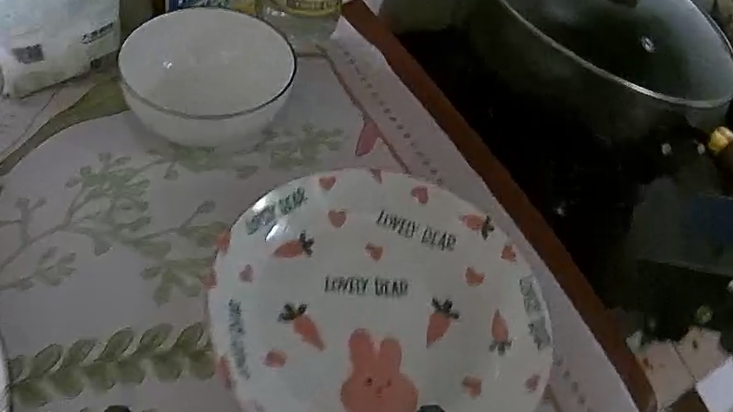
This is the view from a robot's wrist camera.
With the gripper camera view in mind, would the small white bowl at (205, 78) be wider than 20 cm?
no

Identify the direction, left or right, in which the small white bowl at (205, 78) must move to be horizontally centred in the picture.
right

